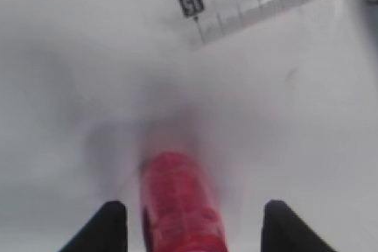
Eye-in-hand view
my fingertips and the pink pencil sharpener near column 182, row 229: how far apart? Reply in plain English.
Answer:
The straight-line distance between the gripper tips and the pink pencil sharpener near column 182, row 229 is 23 mm.
